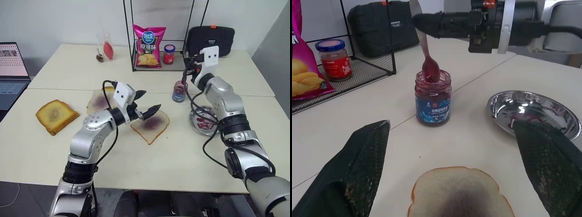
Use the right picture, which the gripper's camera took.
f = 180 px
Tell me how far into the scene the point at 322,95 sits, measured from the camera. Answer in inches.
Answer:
14.1 in
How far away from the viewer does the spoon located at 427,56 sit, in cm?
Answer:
24.6 cm
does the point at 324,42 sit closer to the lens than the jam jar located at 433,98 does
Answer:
no
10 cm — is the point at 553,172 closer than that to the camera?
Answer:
yes
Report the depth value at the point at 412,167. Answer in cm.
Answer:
22.5 cm
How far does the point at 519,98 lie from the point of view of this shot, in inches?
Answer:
13.0 in
